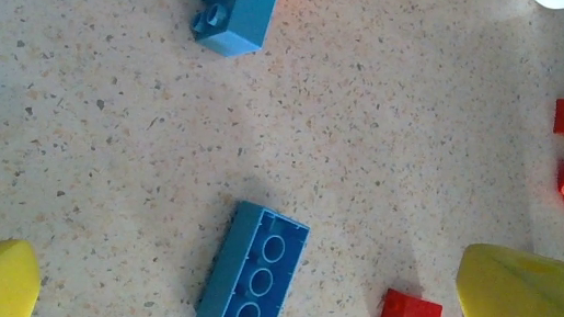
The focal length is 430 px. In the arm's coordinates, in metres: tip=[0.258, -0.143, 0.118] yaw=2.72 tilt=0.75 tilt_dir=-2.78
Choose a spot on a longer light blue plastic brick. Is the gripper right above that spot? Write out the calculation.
Longer light blue plastic brick: at (249, 283)
Spot straight below the gripper: (111, 193)
Gap right in the image ≈ 0.056 m
Gap up in the image ≈ -0.043 m
Image right, in the arm's axes = (cos(yaw), sin(yaw)) = (cos(2.72), sin(2.72)) = (-0.912, 0.409)
Image up, in the arm's axes = (-sin(yaw), cos(yaw)) = (-0.409, -0.912)
Move = gap right * image right + gap up * image up = 0.056 * (-0.912, 0.409) + (-0.043) * (-0.409, -0.912) = (-0.033, 0.062) m
Goal = tip + move = (0.258, -0.143) + (-0.033, 0.062) = (0.225, -0.081) m
Length of the move = sqrt((-0.033)^2 + 0.062^2) = 0.070 m
Lined up (within 0.02 m)? 0.070 >= 0.02, so no
